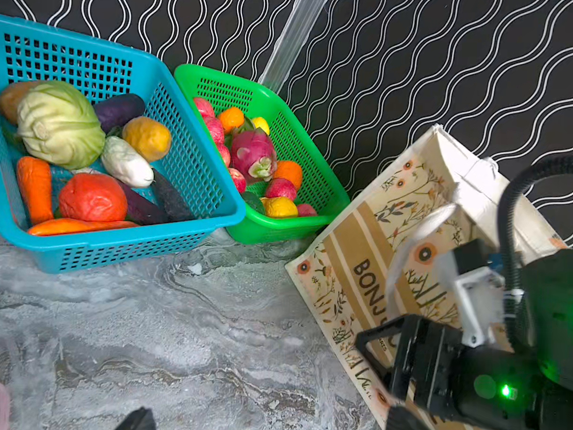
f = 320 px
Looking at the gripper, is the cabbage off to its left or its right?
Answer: left
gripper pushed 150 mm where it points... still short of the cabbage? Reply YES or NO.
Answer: YES
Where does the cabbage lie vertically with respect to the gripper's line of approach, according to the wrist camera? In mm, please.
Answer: 42 mm up
